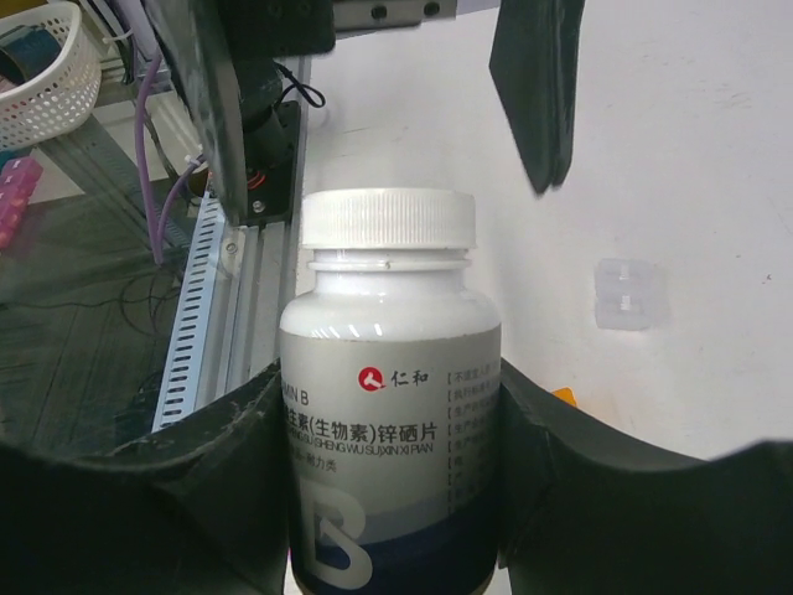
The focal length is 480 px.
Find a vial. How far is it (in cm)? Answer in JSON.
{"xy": [392, 347], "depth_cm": 9.1}
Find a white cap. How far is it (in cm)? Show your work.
Location: (362, 217)
Opposite edges: (302, 218), (473, 218)
Apparent span = 473 − 302 = 171 px
Real span ≈ 3.7 cm
Distance from the camera = focal length × real span / apparent span = 480 × 3.7 / 171 = 10.4 cm
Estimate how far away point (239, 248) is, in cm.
52.1
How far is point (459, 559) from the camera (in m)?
0.098
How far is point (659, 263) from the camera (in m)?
0.418
